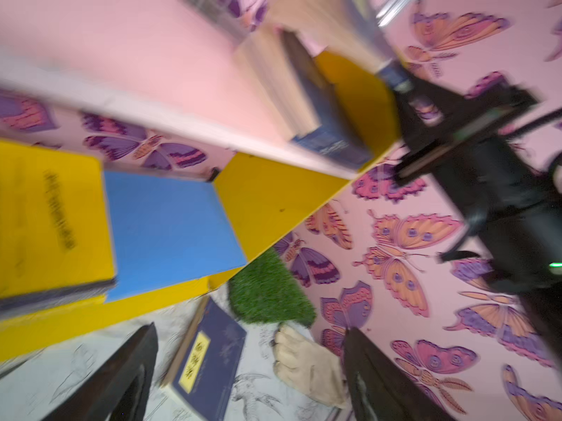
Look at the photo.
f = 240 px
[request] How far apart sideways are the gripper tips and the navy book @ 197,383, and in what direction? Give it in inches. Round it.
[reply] 4 in left
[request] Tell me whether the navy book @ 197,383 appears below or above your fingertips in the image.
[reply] Below
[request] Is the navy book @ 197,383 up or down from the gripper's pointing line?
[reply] Down
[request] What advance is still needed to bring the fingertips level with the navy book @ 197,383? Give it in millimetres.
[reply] About 175 mm
